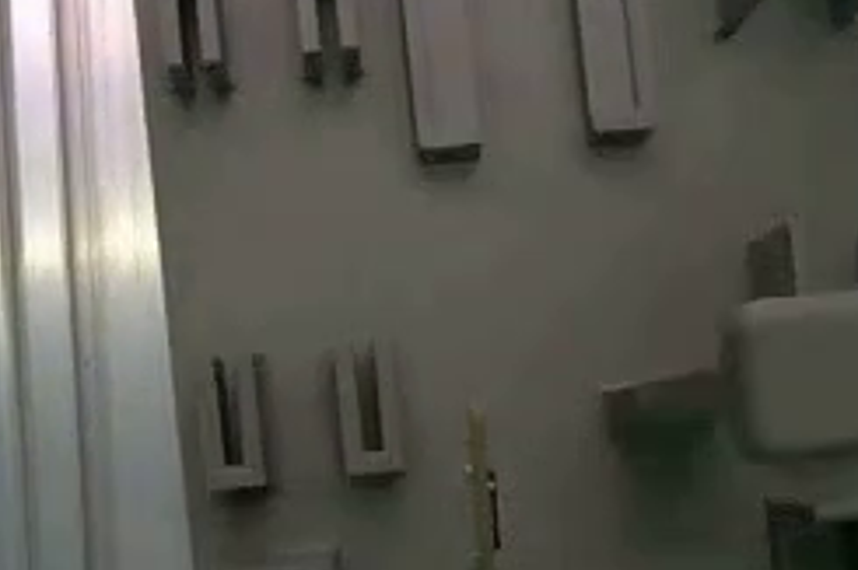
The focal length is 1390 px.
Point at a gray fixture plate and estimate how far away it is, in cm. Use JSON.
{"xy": [562, 267], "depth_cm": 37.8}
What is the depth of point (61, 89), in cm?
38.3
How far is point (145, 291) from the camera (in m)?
0.382
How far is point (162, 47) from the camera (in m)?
0.376
